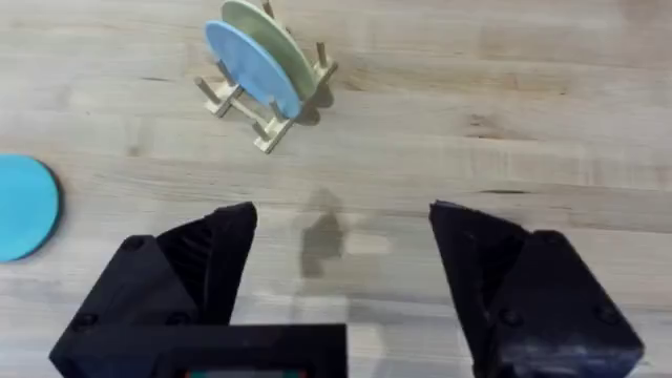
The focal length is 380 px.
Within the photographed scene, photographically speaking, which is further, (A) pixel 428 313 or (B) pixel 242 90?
(B) pixel 242 90

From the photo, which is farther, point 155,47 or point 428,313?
point 155,47

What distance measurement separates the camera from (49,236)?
1.345 ft

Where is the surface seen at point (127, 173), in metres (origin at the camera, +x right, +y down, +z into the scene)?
(-0.233, -0.011, 0.420)

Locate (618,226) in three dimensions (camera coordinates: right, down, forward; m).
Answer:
(0.297, 0.046, 0.409)

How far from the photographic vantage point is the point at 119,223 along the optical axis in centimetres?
41.3

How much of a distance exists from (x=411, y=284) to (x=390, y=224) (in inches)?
2.59

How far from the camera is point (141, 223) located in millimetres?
413

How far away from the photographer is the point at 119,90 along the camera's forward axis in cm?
43.3

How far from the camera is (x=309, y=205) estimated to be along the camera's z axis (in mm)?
414

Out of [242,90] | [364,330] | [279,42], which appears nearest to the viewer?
[279,42]

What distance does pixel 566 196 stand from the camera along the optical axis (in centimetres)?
41.3

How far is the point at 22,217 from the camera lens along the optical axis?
1.341ft

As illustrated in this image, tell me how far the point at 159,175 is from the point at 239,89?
0.424 ft

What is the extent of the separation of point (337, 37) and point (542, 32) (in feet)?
0.770

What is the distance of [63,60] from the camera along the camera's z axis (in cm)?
43.8

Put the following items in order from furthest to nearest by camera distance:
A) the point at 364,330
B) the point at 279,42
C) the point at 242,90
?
the point at 242,90, the point at 364,330, the point at 279,42

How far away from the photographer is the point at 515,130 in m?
0.424

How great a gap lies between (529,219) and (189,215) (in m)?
0.364

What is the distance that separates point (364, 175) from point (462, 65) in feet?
0.553

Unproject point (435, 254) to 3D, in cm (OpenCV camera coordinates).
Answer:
(10.0, 7.5, 40.6)

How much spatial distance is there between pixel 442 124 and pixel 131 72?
355 millimetres
